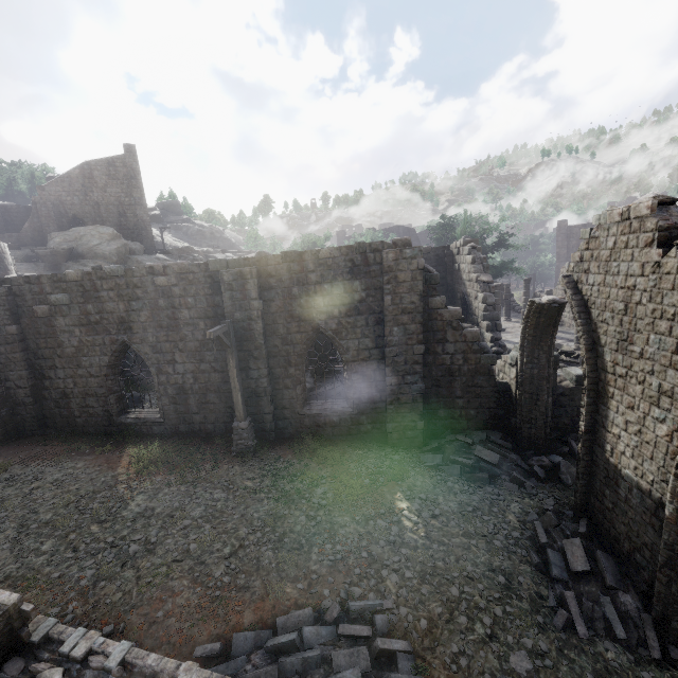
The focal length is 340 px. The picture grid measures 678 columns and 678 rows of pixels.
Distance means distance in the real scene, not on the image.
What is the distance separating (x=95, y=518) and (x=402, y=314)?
10.6 meters

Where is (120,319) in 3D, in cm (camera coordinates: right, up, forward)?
(-821, 74, 1272)

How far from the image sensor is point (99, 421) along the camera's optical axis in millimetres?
13664

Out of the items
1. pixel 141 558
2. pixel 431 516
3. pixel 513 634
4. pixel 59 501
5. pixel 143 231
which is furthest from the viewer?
pixel 143 231

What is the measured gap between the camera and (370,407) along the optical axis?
12648mm

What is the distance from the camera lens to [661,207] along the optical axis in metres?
5.98

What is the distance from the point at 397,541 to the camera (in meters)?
8.23

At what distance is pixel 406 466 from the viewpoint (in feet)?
36.2

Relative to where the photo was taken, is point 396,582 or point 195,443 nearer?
point 396,582

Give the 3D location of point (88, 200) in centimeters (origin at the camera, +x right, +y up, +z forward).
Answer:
(-2926, 1615, 3959)

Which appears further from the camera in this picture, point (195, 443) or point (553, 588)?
point (195, 443)

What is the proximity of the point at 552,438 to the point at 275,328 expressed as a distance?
1046cm

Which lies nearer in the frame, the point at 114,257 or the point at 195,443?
the point at 195,443

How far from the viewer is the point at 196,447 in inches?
494

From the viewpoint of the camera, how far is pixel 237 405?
11750 millimetres

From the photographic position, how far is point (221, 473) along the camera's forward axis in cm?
1102

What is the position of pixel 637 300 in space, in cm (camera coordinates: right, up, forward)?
(555, 72, 631)

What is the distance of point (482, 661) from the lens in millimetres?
5938

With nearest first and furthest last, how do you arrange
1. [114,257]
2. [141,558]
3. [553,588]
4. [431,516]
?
[553,588] → [141,558] → [431,516] → [114,257]

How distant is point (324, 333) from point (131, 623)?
872 centimetres

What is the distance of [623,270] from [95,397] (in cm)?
1706

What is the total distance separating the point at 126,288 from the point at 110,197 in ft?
123

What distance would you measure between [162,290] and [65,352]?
4.90 m
